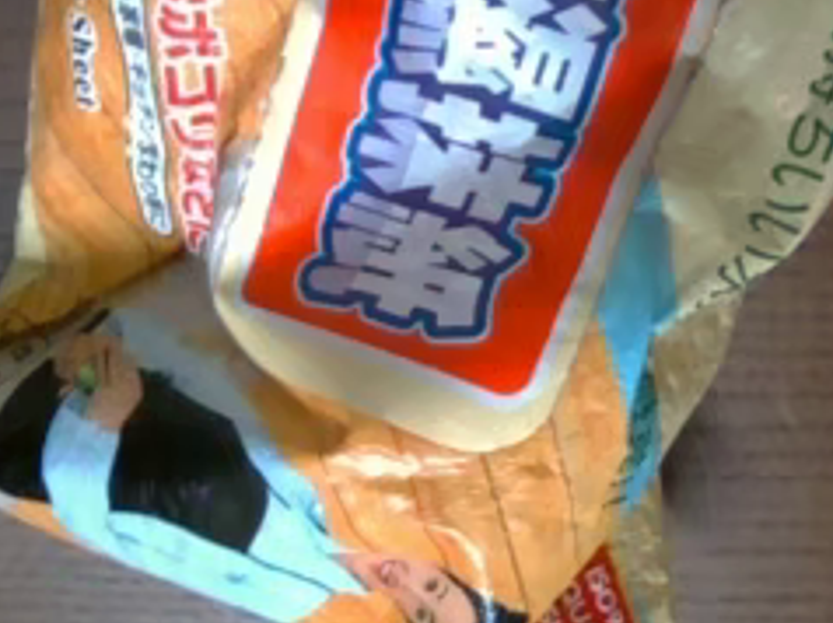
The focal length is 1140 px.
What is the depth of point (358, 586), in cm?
14.9
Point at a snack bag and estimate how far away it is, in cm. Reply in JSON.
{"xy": [488, 54], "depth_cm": 12.9}
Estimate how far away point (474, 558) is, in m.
0.144
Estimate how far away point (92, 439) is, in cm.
14.7
